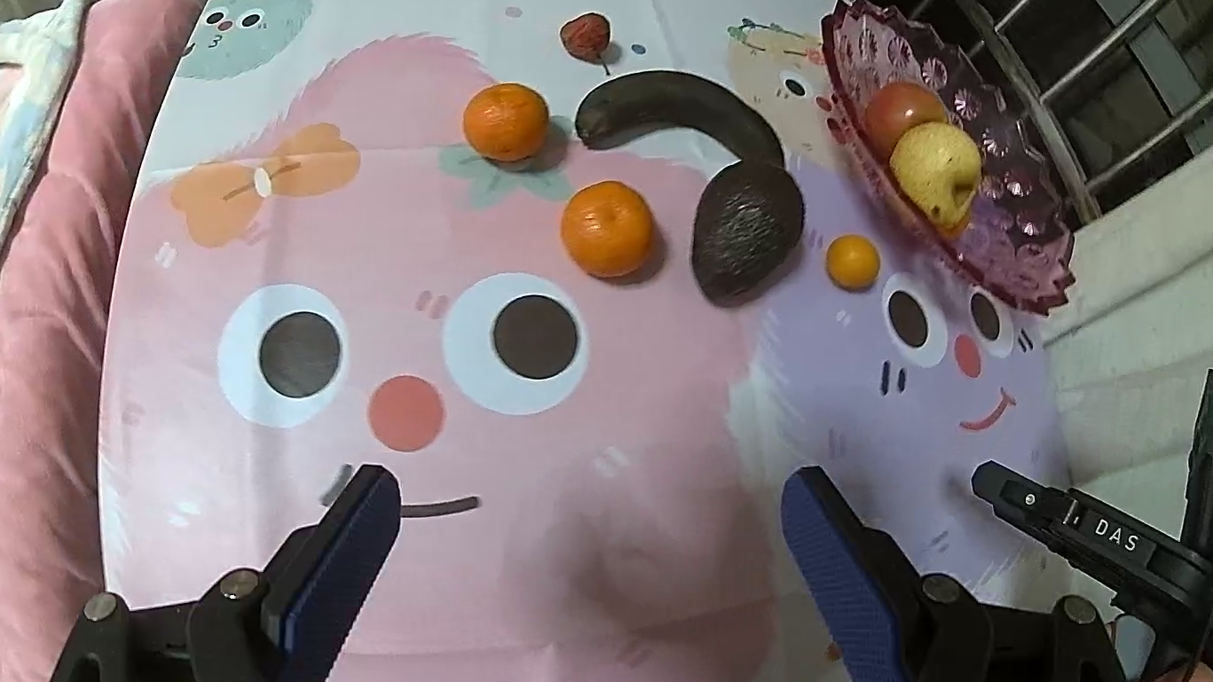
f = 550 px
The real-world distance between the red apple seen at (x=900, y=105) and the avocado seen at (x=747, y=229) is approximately 0.187 m.
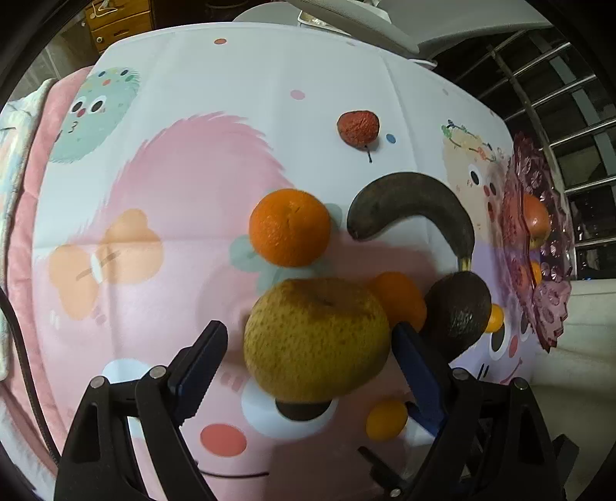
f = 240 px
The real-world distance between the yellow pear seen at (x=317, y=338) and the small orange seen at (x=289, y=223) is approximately 0.056 m.
